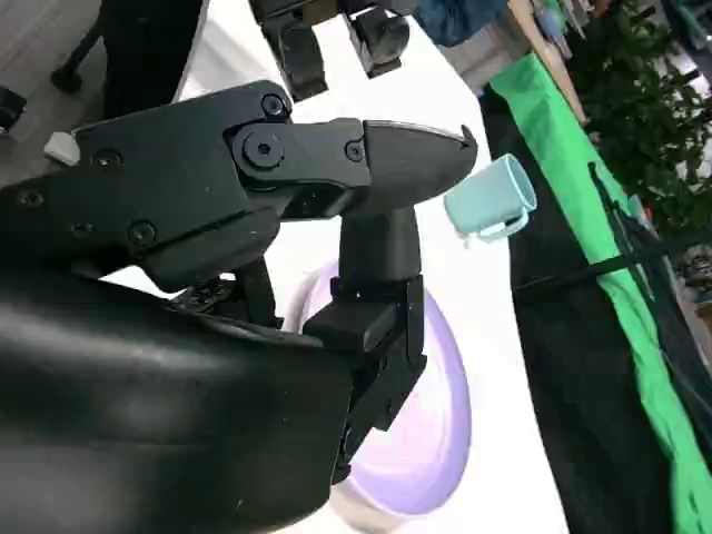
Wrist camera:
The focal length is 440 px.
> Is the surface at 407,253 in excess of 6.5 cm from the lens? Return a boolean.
true
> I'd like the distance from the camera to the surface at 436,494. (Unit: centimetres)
26.1
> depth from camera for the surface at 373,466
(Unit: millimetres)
251
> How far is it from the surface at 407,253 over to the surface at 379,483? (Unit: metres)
0.178
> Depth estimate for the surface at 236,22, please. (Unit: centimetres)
35.6
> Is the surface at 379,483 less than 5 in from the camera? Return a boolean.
false
